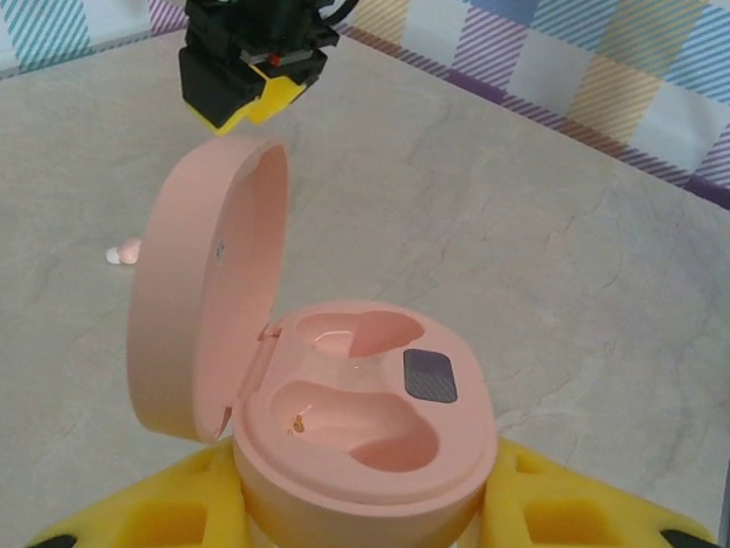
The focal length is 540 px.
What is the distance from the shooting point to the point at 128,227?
0.415 meters

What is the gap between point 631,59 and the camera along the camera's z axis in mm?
646

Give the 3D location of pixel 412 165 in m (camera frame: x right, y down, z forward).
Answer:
(0.048, -0.110, 0.549)

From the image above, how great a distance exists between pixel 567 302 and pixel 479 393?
15.19 inches

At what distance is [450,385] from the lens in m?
0.087

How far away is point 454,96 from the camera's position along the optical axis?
68.1 centimetres

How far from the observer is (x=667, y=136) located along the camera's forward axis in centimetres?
66.7

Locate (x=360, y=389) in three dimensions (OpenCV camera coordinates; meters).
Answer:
(-0.001, 0.018, 0.083)

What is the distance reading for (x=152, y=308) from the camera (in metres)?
0.060

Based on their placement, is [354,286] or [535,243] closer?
[354,286]

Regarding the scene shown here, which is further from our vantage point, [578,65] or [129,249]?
[578,65]

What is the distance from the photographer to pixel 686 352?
1.397ft

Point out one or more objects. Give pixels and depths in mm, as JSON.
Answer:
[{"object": "pink charging case", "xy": [367, 414], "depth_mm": 82}]

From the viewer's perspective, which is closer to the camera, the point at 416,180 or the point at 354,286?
the point at 354,286

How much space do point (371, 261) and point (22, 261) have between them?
0.253m

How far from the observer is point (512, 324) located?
41.3 centimetres

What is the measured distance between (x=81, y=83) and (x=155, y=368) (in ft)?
1.959

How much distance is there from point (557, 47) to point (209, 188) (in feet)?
2.393
